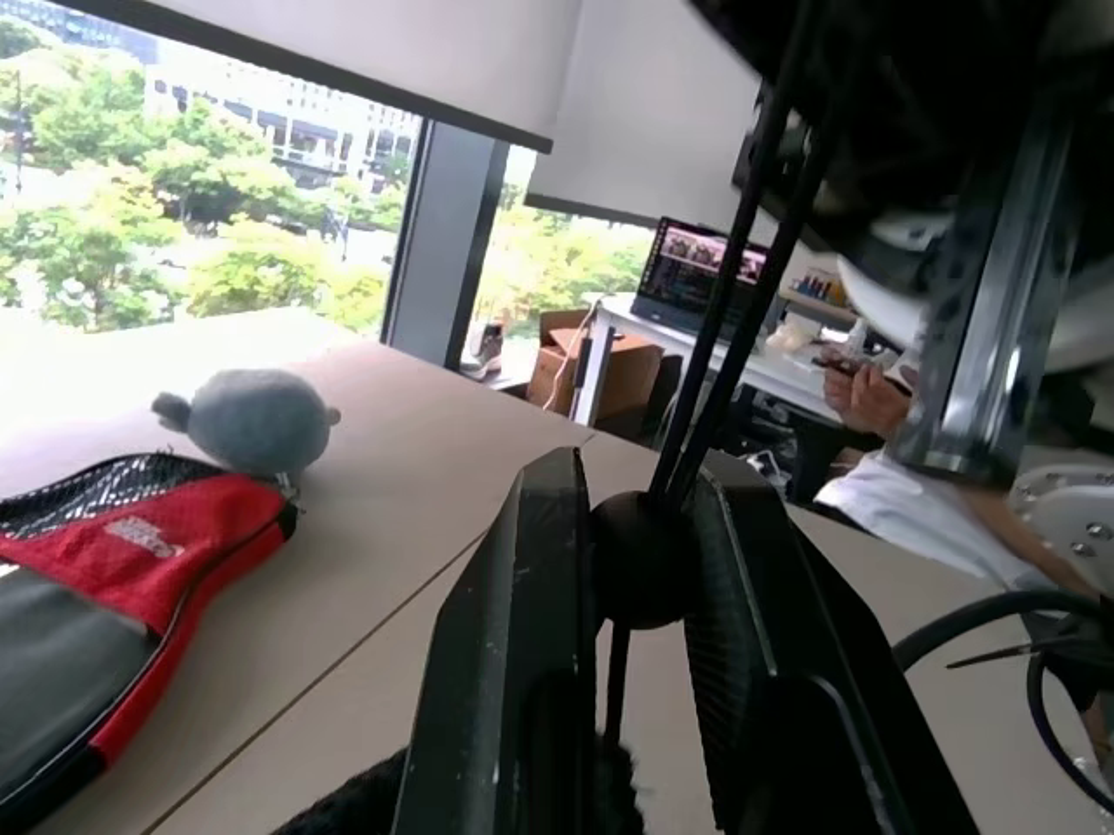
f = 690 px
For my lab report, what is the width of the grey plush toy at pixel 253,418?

About 7.8 centimetres

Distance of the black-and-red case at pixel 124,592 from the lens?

About 27.9 centimetres

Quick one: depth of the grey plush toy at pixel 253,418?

About 40.4 centimetres

